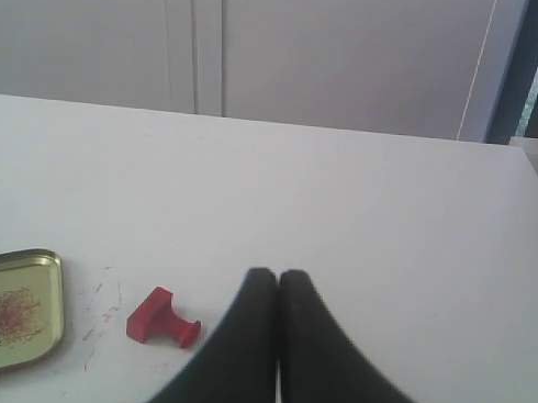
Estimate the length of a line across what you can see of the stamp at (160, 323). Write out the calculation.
Real span ≈ 5.2 cm
Edges: (139, 304), (186, 347)
Span in pixels = √((186 - 139)² + (347 - 304)²) = 64 px
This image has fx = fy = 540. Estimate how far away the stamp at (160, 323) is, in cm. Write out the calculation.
Depth = focal length · real span / span in pixels = 540 · 5.2 / 64 = 43.9 cm
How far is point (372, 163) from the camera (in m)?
0.703
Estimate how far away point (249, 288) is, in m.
0.102
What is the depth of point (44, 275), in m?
0.496
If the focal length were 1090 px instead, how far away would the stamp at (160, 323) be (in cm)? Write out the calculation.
Depth = focal length · real span / span in pixels = 1090 · 5.2 / 64 = 88.6 cm
